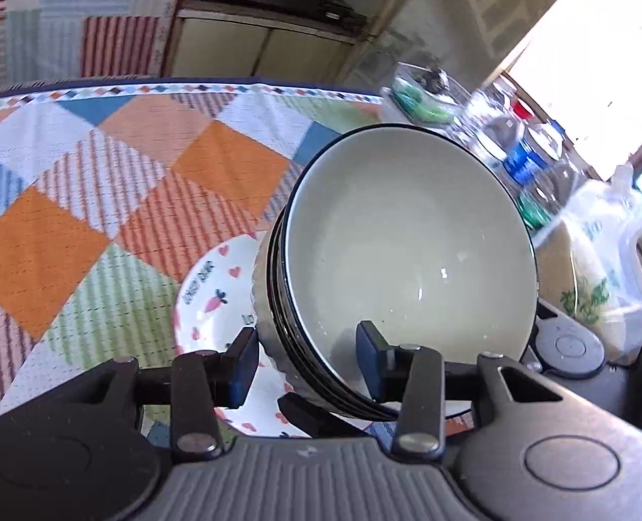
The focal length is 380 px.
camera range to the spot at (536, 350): 15 cm
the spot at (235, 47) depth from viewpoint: 118 cm
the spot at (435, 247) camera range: 17 cm
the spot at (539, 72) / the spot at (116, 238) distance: 117 cm
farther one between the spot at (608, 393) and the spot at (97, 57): the spot at (97, 57)
